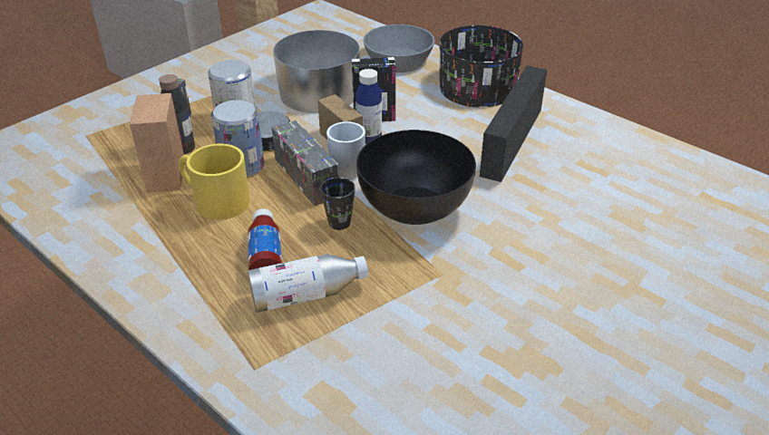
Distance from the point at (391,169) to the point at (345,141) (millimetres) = 88
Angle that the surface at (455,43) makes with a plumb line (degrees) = 2
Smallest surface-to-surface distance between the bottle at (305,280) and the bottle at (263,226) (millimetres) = 8
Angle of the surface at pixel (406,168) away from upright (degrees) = 39
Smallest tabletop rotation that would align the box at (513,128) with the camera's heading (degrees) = 24
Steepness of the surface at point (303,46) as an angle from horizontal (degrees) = 88
